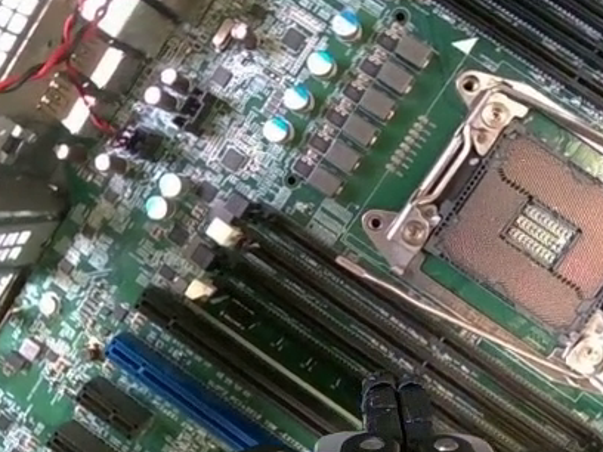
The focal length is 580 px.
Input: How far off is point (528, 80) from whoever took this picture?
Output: 187 mm
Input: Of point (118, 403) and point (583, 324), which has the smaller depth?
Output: point (583, 324)
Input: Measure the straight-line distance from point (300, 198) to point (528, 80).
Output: 86 mm
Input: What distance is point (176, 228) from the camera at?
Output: 212 mm
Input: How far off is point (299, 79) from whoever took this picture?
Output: 202 mm
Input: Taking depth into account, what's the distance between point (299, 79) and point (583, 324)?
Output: 126 mm
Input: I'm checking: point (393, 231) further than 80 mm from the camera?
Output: yes
